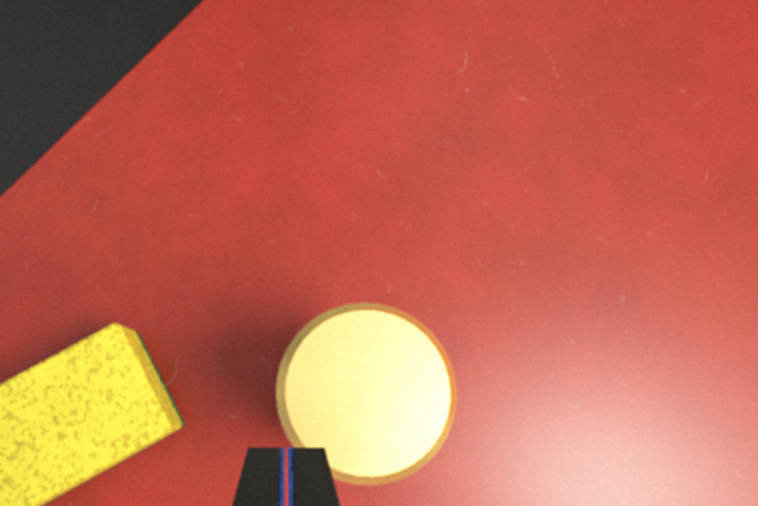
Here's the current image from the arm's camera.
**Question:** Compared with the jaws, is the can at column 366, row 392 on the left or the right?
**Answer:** Right.

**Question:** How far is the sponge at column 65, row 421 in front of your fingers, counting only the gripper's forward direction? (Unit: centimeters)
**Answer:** 15.1 centimeters.

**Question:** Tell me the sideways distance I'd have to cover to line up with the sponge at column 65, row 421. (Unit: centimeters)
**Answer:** Left 11.8 centimeters.

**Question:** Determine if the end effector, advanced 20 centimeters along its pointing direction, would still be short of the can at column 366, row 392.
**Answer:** Nope.

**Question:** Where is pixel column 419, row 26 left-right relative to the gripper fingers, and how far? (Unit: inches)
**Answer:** Right 3.5 inches.

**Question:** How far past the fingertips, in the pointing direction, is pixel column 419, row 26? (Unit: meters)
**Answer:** 0.262 meters.

